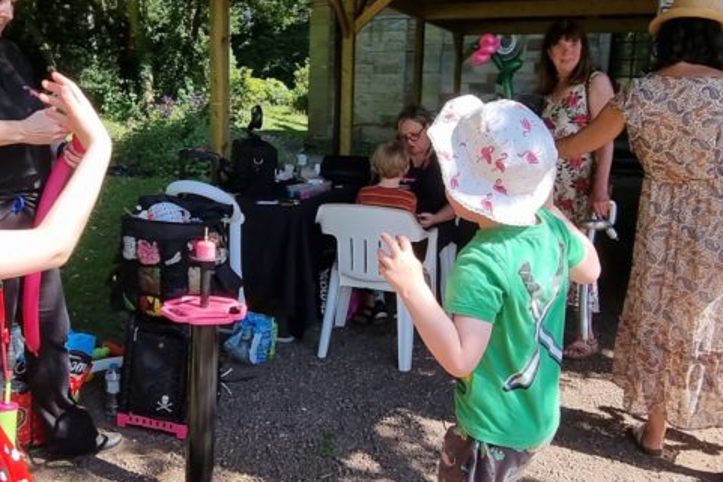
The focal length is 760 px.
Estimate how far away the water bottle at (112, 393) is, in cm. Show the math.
Edge pixels: (112, 368), (112, 413)
Actual size: about 21.2 cm
Size in pixels = 413 - 368 = 45 px
Depth = focal length * actual size / size in pixels = 760 * 21.2 / 45 = 358.0 cm
